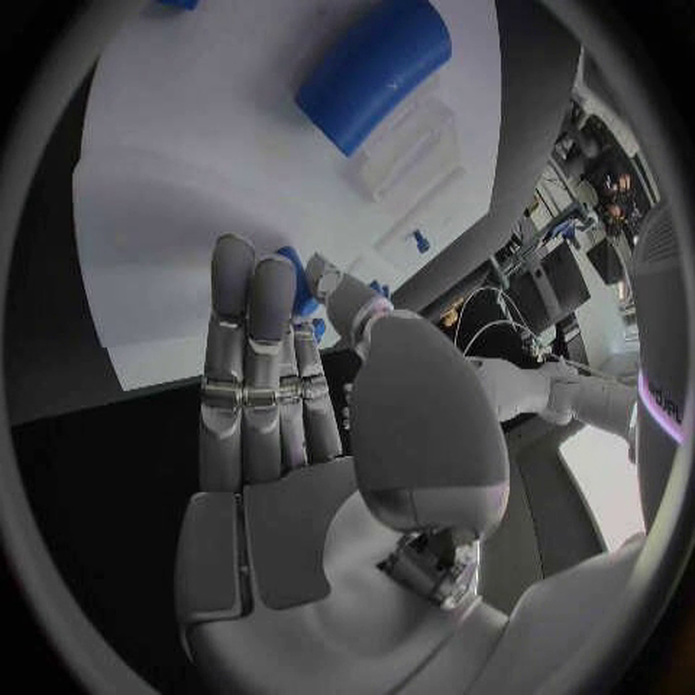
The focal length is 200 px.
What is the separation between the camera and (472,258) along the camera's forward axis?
44.3cm

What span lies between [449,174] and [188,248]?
0.21 metres

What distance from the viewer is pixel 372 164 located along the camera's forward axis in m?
0.10

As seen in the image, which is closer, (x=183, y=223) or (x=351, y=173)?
(x=183, y=223)

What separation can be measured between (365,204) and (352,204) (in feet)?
0.04

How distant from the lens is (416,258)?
10.31 inches

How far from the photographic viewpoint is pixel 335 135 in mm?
57

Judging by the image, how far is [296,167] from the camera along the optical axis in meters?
0.09

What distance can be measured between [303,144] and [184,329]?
0.483ft

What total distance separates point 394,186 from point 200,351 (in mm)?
222

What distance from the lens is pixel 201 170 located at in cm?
6.1

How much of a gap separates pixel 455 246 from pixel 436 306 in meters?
1.11

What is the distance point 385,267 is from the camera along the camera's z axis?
24.3 centimetres

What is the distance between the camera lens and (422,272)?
0.36 meters

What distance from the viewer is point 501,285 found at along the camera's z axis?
3.048ft

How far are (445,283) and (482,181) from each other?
395mm

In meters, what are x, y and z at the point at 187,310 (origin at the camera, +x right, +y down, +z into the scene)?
(-0.119, -0.023, 0.122)

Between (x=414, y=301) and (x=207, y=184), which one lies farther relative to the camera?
(x=414, y=301)

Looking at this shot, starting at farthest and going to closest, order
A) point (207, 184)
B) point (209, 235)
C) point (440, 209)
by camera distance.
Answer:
point (440, 209)
point (209, 235)
point (207, 184)

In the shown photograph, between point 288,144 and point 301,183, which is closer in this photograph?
point 288,144

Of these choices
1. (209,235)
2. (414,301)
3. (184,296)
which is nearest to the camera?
(209,235)

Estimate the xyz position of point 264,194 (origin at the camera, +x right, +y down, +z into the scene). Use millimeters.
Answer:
(-42, -67, 90)

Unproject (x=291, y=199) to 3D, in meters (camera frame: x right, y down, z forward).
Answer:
(-0.030, -0.071, 0.102)
